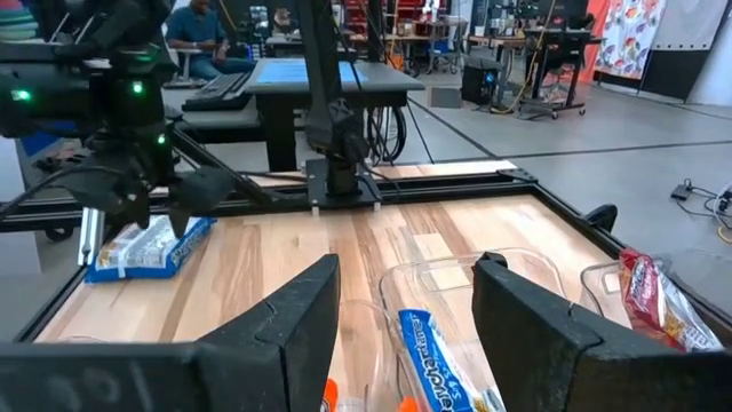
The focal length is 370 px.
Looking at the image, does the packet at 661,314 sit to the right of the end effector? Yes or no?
Yes.
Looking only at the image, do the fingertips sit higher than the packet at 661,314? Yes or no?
Yes.
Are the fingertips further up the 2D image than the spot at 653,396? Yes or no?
Yes.
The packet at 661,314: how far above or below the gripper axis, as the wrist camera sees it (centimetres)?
Down 9.5 cm.
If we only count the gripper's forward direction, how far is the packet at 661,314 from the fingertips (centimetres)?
Approximately 10.7 cm.
